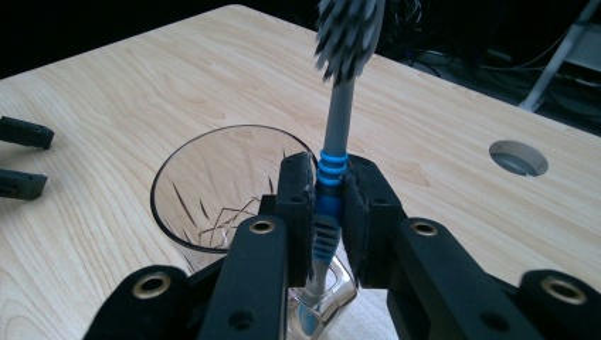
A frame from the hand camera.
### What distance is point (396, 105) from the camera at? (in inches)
Approx. 13.9 inches.

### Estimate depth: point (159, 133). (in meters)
Approx. 0.324 meters.

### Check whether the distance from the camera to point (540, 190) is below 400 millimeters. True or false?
True.

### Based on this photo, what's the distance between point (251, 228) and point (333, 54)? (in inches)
Approx. 1.9 inches.

